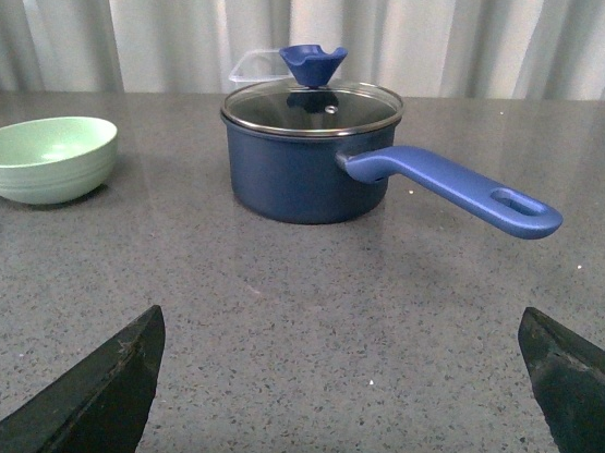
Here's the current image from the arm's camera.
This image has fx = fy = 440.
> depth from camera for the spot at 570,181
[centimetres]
47.9 centimetres
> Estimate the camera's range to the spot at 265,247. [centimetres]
36.2 centimetres
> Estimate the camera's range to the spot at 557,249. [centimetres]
36.4 centimetres
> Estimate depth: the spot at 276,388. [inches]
9.6 inches
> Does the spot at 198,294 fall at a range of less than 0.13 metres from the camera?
no
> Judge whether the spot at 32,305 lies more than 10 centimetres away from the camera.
yes
